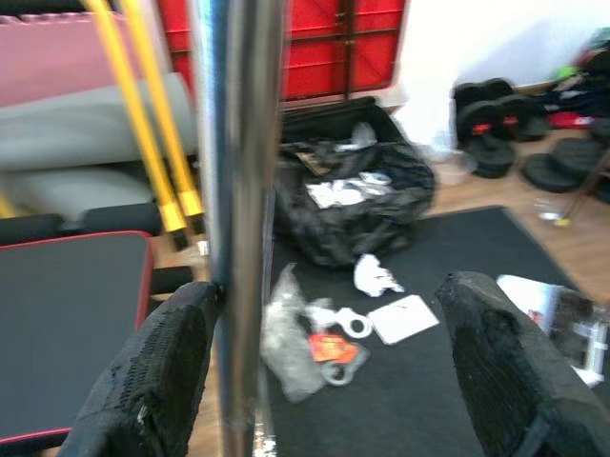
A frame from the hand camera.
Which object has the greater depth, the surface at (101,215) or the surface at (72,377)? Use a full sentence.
Of the surface at (101,215) and the surface at (72,377), the one sitting further away is the surface at (101,215).
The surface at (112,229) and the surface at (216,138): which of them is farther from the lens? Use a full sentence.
Of the surface at (112,229) and the surface at (216,138), the one with the larger depth is the surface at (112,229).
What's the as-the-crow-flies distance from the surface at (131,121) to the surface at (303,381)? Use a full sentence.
A straight line from the surface at (131,121) to the surface at (303,381) would be 80.7 centimetres long.
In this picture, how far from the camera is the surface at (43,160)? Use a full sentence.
From the lens, the surface at (43,160) is about 95.1 centimetres away.
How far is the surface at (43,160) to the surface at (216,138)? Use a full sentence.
As the crow flies, the surface at (43,160) to the surface at (216,138) is 109.4 centimetres.
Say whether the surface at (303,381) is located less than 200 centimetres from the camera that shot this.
yes
